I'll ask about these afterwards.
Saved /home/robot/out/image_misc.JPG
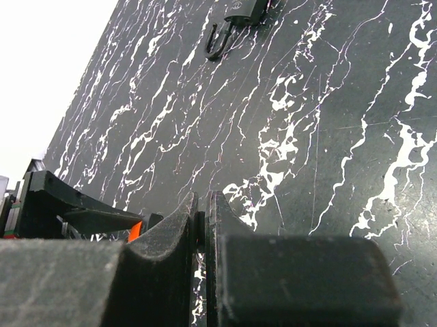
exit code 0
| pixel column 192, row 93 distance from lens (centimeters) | 38.3 |
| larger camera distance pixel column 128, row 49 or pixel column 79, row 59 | pixel column 79, row 59 |
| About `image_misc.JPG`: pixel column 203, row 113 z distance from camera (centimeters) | 35.8 |
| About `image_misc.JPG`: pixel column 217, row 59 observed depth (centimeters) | 37.0 |
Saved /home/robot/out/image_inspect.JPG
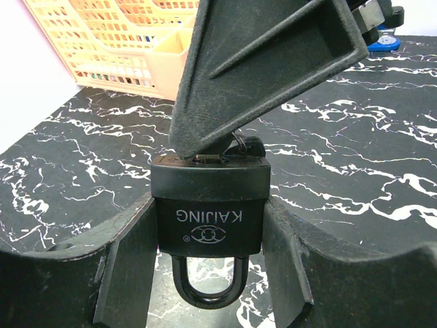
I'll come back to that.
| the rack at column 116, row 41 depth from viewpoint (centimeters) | 54.3 |
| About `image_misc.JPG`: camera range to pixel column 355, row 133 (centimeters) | 23.4 |
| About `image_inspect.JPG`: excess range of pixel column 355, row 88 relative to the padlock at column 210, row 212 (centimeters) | 27.6 |
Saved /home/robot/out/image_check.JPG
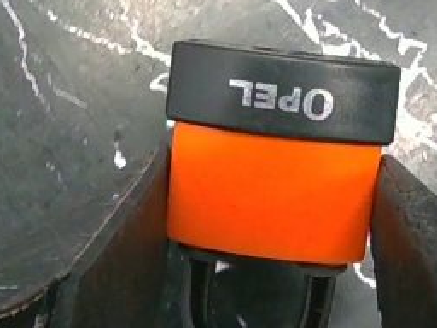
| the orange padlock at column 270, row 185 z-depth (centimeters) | 13.1 |
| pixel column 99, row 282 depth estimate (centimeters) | 9.1 |
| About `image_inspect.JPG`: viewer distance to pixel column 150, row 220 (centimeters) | 11.9 |
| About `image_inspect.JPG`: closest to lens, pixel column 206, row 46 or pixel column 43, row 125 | pixel column 206, row 46 |
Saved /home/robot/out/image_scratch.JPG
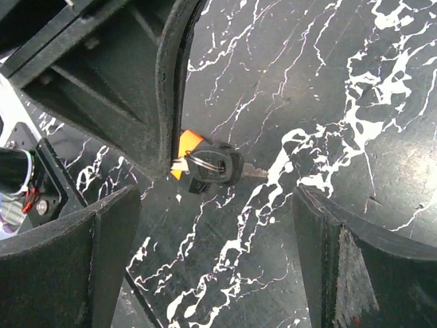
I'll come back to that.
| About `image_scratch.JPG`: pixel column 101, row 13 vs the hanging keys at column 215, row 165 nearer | pixel column 101, row 13 |
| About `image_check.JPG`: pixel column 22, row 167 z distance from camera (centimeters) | 19.2 |
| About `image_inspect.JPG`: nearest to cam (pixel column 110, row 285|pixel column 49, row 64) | pixel column 110, row 285 |
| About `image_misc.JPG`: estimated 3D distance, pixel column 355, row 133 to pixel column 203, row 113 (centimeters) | 19.2 |
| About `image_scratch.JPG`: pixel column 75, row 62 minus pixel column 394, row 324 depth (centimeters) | 5.8 |
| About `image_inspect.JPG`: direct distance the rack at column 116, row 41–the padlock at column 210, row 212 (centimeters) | 53.9 |
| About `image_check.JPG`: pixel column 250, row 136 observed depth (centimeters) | 12.9 |
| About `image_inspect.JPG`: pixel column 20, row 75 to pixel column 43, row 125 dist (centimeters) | 9.6 |
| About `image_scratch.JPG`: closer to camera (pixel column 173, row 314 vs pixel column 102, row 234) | pixel column 102, row 234 |
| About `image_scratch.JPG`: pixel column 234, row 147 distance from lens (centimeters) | 27.4 |
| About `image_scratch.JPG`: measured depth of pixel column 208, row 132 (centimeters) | 29.4 |
